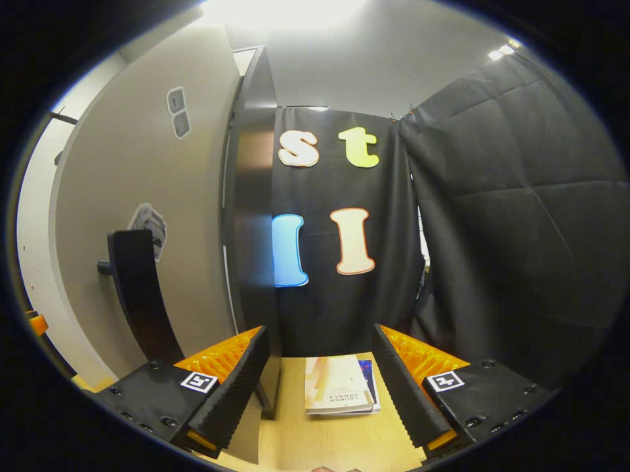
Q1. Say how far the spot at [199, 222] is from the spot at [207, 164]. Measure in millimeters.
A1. roughly 90 millimeters

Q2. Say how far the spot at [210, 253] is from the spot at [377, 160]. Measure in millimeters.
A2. roughly 1009 millimeters

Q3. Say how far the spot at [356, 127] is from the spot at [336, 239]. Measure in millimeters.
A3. roughly 751 millimeters

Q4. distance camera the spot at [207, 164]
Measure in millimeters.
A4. The depth is 237 millimeters.

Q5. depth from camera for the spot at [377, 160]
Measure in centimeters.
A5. Maybe 100.6 centimeters.

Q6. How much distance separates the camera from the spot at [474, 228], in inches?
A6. Approximately 22.1 inches.

